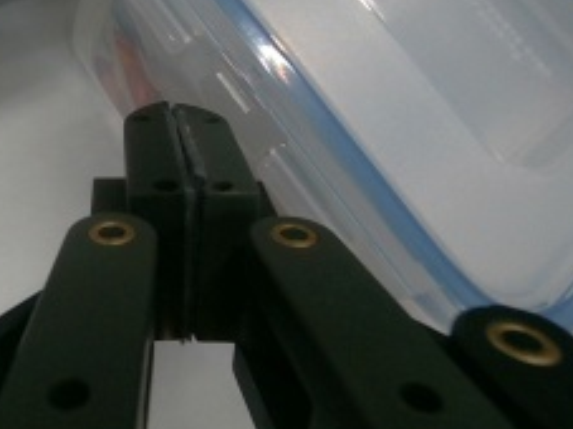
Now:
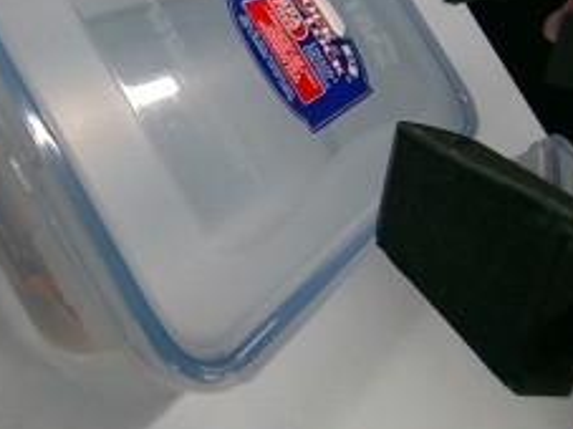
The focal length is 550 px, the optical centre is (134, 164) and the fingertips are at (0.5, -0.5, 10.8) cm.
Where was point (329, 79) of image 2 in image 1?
out of view
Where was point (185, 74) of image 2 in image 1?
out of view
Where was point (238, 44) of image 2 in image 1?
out of view
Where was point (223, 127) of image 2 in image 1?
[482, 9]
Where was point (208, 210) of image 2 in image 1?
[481, 114]
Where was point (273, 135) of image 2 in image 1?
[553, 13]
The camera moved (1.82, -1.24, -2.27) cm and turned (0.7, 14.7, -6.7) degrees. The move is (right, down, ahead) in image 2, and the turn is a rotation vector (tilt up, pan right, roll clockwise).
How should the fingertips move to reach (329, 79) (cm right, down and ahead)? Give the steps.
In image 1: out of view, so can't triangulate
Depth by eye ≈ 17.1 cm
Right of the camera = (x - centre x) × depth / focal length = (329 - 134) × 17.1 / 550 = 6.1 cm
Down from the camera = (y - centre y) × depth / focal length = (79 - 164) × 17.1 / 550 = -2.6 cm
Offset = (right, down, depth) - fingertips = (6.1, -2.6, 17.1) - (0.5, -0.5, 10.8) = (5.6, -2.1, 6.3) cm
Would the fingertips close on that exact spot? no
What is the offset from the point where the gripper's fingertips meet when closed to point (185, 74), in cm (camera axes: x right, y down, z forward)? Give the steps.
In image 1: out of view, so can't triangulate
Depth by eye ≈ 14.0 cm
Right of the camera = (x - centre x) × depth / focal length = (185 - 134) × 14.0 / 550 = 1.3 cm
Down from the camera = (y - centre y) × depth / focal length = (74 - 164) × 14.0 / 550 = -2.3 cm
Offset = (right, down, depth) - fingertips = (1.3, -2.3, 14.0) - (0.5, -0.5, 10.8) = (0.8, -1.8, 3.2) cm
Would the fingertips close on that exact spot? no
